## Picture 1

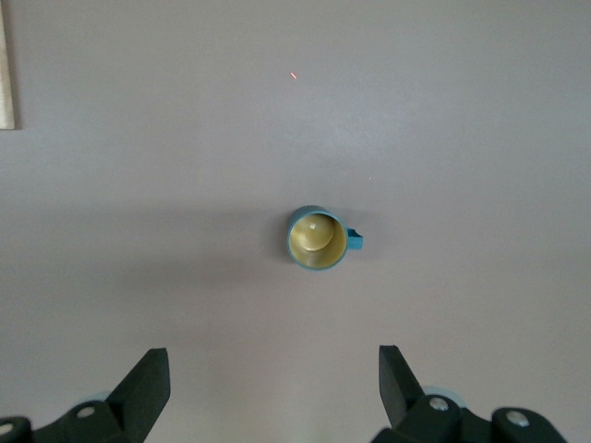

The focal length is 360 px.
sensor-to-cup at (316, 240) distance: 57.1 centimetres
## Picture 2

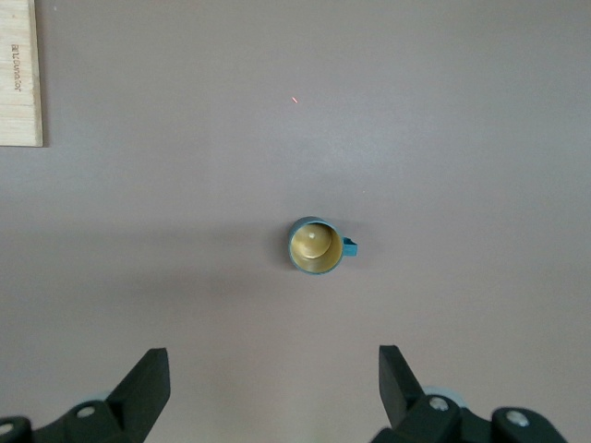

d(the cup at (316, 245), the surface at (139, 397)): 50.7 centimetres
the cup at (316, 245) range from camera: 62.1 centimetres
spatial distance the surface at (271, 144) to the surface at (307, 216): 13.6 centimetres
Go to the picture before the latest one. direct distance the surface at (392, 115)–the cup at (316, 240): 22.5 centimetres
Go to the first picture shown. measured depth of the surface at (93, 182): 54.8 centimetres
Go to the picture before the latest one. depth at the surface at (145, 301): 58.2 centimetres
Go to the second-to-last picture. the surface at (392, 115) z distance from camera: 54.5 centimetres
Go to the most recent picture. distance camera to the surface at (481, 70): 59.6 centimetres
